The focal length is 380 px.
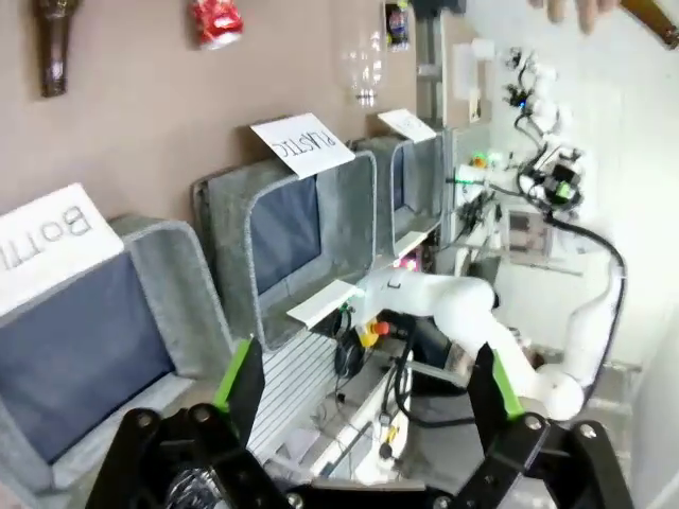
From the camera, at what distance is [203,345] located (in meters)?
0.42

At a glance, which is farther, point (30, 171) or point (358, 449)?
point (358, 449)

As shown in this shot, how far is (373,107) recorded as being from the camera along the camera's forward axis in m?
0.76

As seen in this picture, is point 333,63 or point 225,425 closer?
point 225,425

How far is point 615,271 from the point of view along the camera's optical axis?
698 mm

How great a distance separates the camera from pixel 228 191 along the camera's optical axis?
41.1 centimetres

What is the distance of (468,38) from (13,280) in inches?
85.22

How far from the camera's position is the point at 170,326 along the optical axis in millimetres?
416

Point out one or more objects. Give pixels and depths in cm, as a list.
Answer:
- red can [214,19]: 36.0 cm

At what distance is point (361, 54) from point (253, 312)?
0.55 m

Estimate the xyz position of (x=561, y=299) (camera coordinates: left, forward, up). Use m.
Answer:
(-1.682, 2.581, -0.300)

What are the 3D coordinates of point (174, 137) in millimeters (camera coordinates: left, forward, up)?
(191, 400, 141)

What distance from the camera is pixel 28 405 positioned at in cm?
27.8

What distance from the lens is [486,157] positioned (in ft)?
7.58

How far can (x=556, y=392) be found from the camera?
0.74 meters

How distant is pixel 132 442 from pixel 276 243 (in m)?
0.51

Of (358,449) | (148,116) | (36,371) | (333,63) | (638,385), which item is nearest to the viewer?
(36,371)

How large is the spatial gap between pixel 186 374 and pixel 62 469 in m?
0.20
